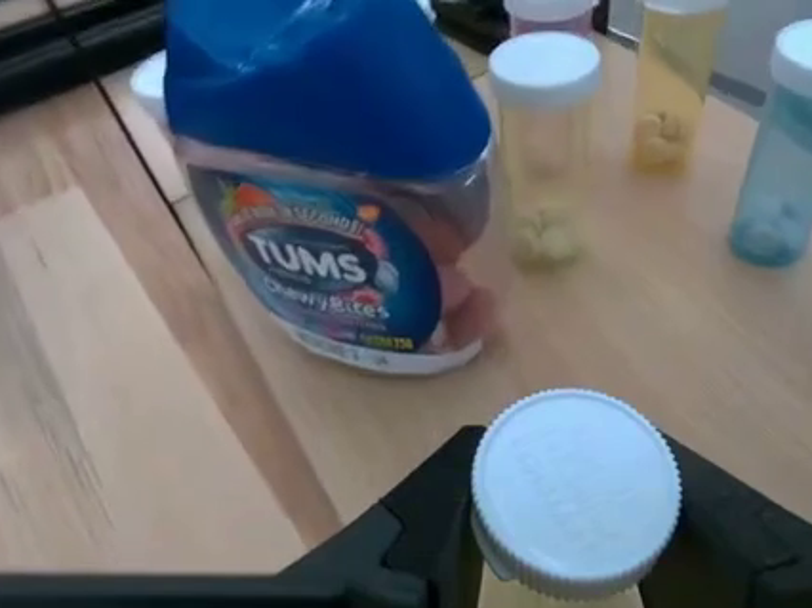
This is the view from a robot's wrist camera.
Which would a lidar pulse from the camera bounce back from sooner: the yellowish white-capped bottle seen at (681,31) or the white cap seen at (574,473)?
The white cap
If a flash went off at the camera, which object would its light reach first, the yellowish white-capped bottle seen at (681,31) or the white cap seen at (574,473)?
The white cap
